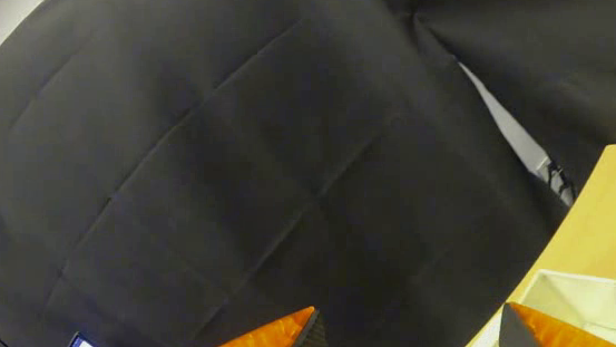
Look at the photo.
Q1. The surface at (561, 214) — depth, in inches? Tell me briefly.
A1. The estimated depth of the surface at (561, 214) from the camera is 35.4 in.

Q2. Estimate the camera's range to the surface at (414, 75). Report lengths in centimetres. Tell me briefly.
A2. The camera is separated from the surface at (414, 75) by 83.1 cm.

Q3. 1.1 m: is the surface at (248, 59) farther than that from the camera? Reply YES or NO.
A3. NO

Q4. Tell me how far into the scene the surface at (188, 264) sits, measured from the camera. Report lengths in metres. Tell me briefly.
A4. The surface at (188, 264) lies at roughly 0.825 m from the camera.

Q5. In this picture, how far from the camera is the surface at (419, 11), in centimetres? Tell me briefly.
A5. The surface at (419, 11) has a depth from the camera of 85.1 cm.

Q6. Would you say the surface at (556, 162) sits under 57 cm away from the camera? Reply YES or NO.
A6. NO

